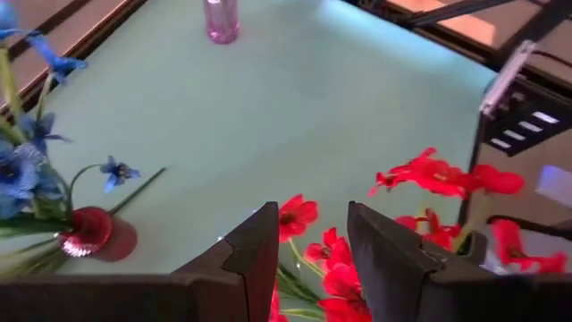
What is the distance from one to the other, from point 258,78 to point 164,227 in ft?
1.05

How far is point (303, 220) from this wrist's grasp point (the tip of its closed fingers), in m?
0.04

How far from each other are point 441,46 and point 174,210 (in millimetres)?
625

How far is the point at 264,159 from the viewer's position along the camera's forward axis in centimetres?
49.7

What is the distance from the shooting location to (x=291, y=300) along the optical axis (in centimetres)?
41.3

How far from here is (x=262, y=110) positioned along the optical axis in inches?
21.07

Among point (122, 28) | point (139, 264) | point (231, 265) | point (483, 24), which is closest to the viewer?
point (231, 265)

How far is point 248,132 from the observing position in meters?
0.51

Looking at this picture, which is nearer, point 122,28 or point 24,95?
point 24,95

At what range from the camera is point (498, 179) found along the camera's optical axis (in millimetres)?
199

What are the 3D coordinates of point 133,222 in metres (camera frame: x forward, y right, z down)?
(0.428, -0.230, 0.087)

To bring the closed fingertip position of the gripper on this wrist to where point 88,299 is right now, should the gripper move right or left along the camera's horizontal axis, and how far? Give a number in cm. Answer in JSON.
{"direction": "left", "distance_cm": 3.4}

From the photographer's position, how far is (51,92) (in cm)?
48.7

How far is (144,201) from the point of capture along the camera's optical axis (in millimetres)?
442

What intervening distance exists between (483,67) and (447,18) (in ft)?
0.43

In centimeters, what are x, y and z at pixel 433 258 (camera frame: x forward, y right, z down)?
(6.3, 3.2, 2.1)

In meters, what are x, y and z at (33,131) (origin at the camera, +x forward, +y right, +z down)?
(0.187, -0.166, -0.021)

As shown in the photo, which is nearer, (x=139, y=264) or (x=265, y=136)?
(x=139, y=264)

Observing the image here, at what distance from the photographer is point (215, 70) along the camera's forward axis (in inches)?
21.89

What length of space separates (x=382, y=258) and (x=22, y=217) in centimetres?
29.1

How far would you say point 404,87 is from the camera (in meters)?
0.60

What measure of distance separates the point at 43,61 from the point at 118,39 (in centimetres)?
12.7

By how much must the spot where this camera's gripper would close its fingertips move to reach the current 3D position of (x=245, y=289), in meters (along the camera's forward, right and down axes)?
(-0.052, -0.019, 0.006)

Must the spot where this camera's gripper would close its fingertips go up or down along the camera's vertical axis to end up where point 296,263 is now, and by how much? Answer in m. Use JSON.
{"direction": "down", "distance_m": 0.131}

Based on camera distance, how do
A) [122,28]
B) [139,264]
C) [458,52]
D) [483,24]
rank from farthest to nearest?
[483,24] → [458,52] → [122,28] → [139,264]

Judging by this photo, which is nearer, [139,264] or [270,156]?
[139,264]

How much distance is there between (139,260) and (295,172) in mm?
270
